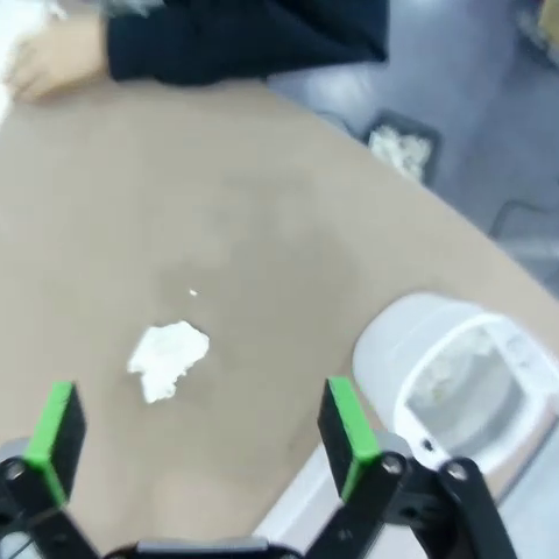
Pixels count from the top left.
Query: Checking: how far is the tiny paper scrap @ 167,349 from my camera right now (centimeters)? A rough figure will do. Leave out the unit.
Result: 42
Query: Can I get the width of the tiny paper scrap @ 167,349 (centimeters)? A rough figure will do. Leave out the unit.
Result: 6
